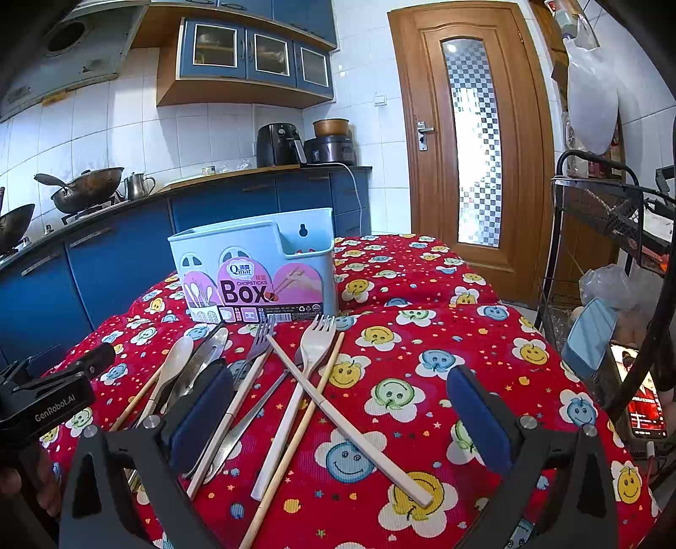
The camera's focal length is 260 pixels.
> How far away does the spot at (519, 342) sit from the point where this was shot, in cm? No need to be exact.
19 cm.
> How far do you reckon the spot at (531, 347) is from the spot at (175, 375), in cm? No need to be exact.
31 cm.
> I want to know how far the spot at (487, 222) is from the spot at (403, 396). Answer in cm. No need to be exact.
144 cm.
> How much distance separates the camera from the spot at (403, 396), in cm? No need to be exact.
16 cm.
